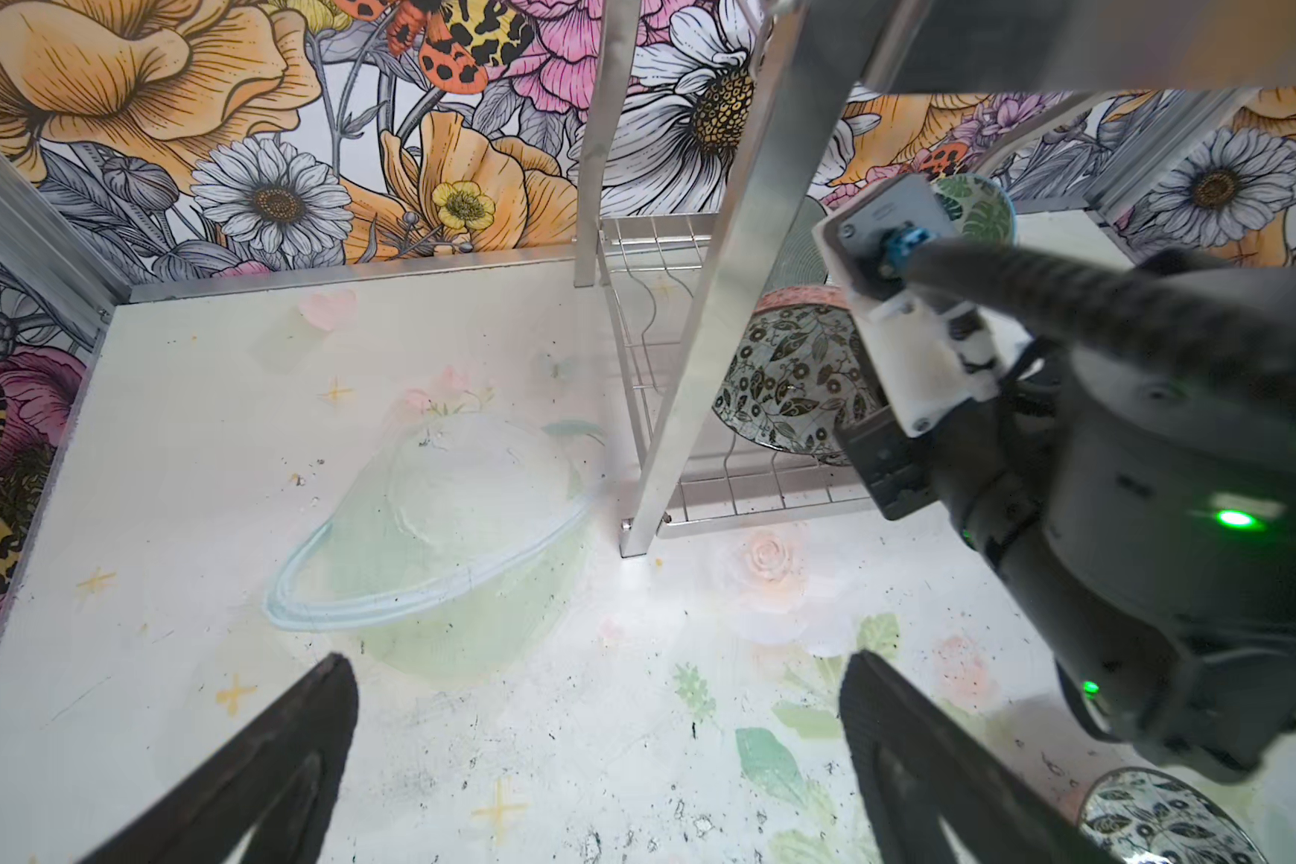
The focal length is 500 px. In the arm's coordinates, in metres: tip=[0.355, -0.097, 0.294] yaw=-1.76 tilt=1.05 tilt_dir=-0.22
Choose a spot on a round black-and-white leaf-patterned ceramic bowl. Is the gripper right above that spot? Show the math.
Round black-and-white leaf-patterned ceramic bowl: pixel (1149, 818)
Going straight down, the gripper lands at: (573, 737)
Gap right in the picture ~ 0.352 m
Gap up in the picture ~ -0.042 m
Picture right, in the arm's axes = (cos(yaw), sin(yaw)) = (cos(-1.76), sin(-1.76)) = (-0.188, -0.982)
Picture up, in the arm's axes = (-sin(yaw), cos(yaw)) = (0.982, -0.188)
Move = gap right * picture right + gap up * picture up = 0.352 * (-0.188, -0.982) + (-0.042) * (0.982, -0.188) = (-0.107, -0.338) m
Goal = tip + move = (0.355, -0.097) + (-0.107, -0.338) = (0.248, -0.435) m
Distance to move = sqrt((-0.107)**2 + (-0.338)**2) = 0.355 m
Lined up (within 0.02 m)? 0.355 >= 0.02, so no
